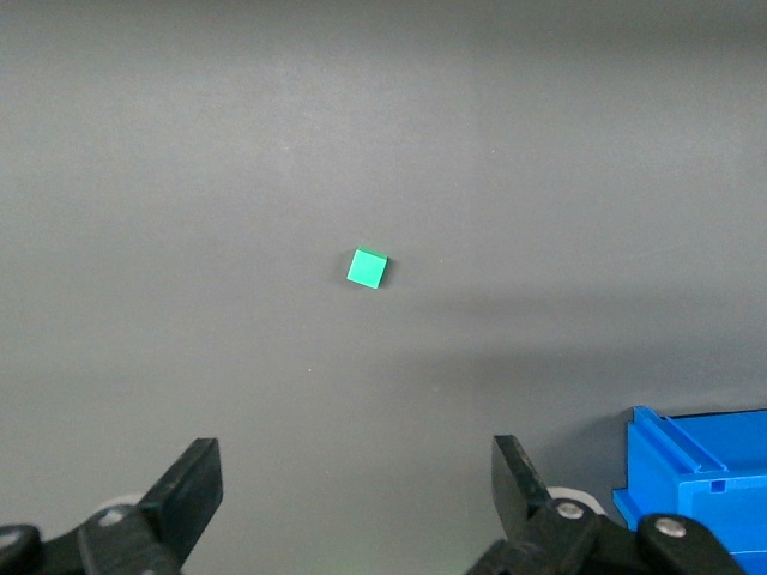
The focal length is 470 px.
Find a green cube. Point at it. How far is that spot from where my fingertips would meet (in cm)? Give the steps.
Where the fingertips would meet: pixel (358, 468), depth ≈ 16.4 cm
Green cube: pixel (368, 264), depth ≈ 54.4 cm
Forward = object depth − fingertip depth = 54.4 − 16.4 = 38.0 cm
Right of the fingertips ≈ -1.2 cm
Down from the fingertips ≈ -9.6 cm
Distance = √(forward² + right² + down²) = √(38.0² + (-1.2)² + (-9.6)²) = 39.2 cm
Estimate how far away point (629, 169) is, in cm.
52.0
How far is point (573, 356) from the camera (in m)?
0.566
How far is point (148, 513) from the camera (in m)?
0.114
